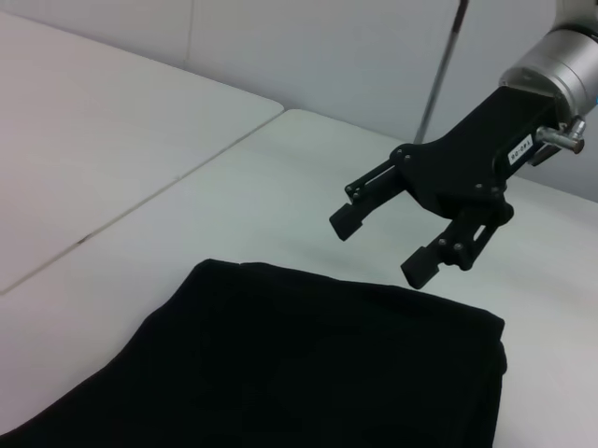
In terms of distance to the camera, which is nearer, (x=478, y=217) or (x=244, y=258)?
(x=478, y=217)

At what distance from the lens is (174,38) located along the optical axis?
89.4 centimetres

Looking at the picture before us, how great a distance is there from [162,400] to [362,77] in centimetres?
60.1

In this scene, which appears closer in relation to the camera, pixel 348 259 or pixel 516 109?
pixel 516 109

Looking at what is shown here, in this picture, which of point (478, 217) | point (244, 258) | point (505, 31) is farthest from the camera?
point (505, 31)

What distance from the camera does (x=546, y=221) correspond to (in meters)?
0.682

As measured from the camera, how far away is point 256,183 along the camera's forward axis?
626 millimetres

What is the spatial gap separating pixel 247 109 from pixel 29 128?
29.4 centimetres

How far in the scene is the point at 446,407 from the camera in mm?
375

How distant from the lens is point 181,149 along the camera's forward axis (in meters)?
0.663

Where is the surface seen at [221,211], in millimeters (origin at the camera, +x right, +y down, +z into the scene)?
(-70, -16, 561)

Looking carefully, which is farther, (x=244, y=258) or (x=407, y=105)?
(x=407, y=105)

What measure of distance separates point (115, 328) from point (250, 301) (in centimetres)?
9.9

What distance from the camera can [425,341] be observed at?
42.7cm

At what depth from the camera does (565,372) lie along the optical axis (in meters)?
0.446

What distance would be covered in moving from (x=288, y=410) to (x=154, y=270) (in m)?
0.172

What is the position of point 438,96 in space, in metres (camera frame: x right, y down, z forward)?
(0.203, -0.182, 0.797)

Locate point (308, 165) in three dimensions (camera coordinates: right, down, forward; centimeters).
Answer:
(2.0, -7.5, 69.4)

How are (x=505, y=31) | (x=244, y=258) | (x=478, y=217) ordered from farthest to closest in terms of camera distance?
(x=505, y=31) > (x=244, y=258) > (x=478, y=217)

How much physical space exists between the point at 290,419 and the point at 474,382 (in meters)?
0.137

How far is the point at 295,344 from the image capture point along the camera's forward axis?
1.320 ft

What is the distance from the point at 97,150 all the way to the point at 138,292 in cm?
24.5

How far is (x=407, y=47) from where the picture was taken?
0.784 m
